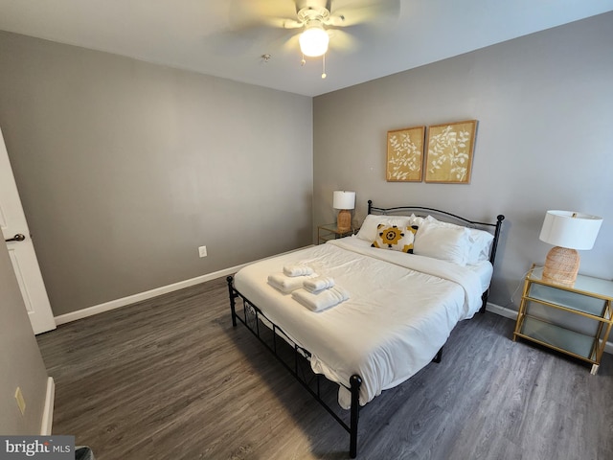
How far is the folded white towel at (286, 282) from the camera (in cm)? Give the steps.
Endpoints: (267, 282), (303, 285)
Physical span ≈ 28.7 cm
Apparent span = √((303 - 267)² + (285 - 282)²) = 36 px
Focal length ≈ 250 px
Depth = focal length × physical span / apparent span = 250 × 28.7 / 36 = 199.3 cm
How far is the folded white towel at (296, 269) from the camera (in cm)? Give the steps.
Endpoints: (282, 270), (313, 270)
Physical span ≈ 26.1 cm
Apparent span = 313 - 282 = 31 px
Depth = focal length × physical span / apparent span = 250 × 26.1 / 31 = 210.5 cm
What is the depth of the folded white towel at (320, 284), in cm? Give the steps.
Endpoints: (303, 287), (334, 280)
Physical span ≈ 23.8 cm
Apparent span = √((334 - 303)² + (287 - 280)²) = 32 px
Depth = focal length × physical span / apparent span = 250 × 23.8 / 32 = 185.9 cm
